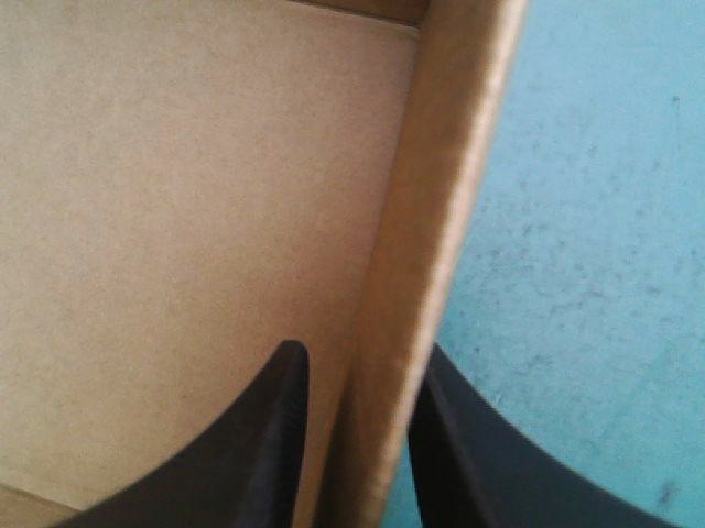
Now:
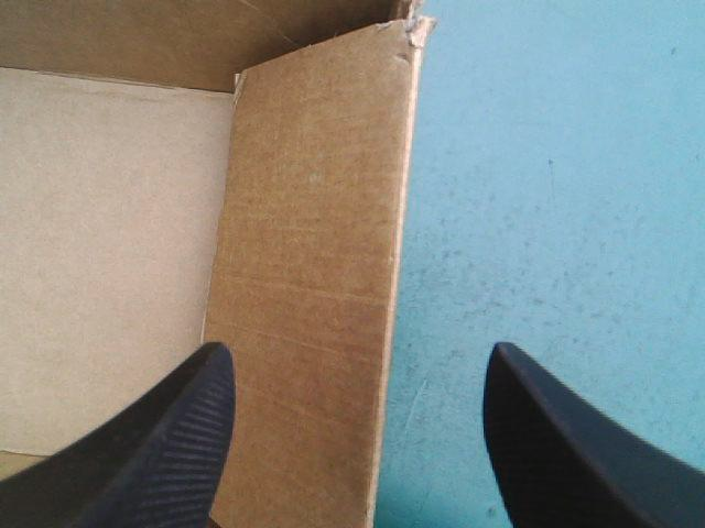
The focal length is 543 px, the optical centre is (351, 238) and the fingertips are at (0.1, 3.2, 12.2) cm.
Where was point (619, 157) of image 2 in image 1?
out of view
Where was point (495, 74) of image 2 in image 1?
out of view
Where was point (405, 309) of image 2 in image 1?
[470, 303]
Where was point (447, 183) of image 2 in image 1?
[530, 131]
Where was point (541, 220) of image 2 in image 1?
[661, 180]
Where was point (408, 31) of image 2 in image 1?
out of view
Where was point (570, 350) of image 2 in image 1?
[695, 353]
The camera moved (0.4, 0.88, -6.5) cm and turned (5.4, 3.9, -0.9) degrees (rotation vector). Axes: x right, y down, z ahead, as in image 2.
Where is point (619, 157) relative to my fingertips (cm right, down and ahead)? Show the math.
In image 1: out of view, so can't triangulate
Estimated depth ≈ 27.9 cm
Right of the camera ≈ 13.6 cm
Down from the camera ≈ -4.1 cm
From the fingertips = (right, down, depth) - fingertips = (13.6, -4.1, 27.9) - (0.1, 3.2, 12.2) = (13.5, -7.3, 15.7) cm
Is that point where the fingertips would close? no
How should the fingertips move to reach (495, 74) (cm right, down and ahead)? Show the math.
In image 1: out of view, so can't triangulate
Estimated depth ≈ 27.8 cm
Right of the camera = (x - centre x) * depth / focal length = (495 - 351) * 27.8 / 543 = 7.4 cm
Down from the camera = (y - centre y) * depth / focal length = (74 - 238) * 27.8 / 543 = -8.4 cm
From the fingertips = (right, down, depth) - fingertips = (7.4, -8.4, 27.8) - (0.1, 3.2, 12.2) = (7.3, -11.6, 15.6) cm
Is that point where the fingertips would close? no
